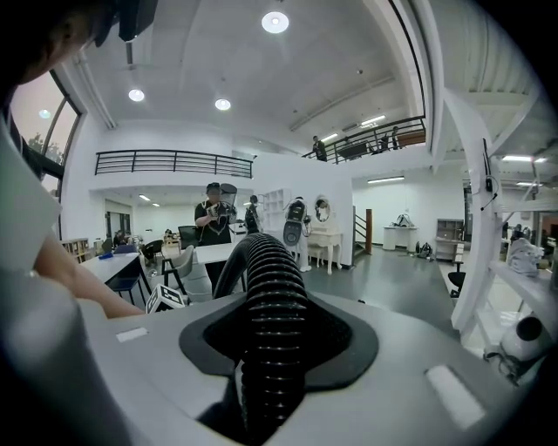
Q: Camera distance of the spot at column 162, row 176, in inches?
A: Close to 138.5 inches.
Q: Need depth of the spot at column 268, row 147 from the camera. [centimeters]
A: 649.1 centimeters or so.
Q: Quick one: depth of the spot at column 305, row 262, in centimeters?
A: I'd estimate 265.8 centimeters.
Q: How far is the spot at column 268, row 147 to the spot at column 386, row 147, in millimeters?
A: Straight line: 5523 millimeters.
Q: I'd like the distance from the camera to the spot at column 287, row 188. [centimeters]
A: Somewhere near 364.5 centimeters.
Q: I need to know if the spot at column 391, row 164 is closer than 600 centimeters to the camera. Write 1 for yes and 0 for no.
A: 1
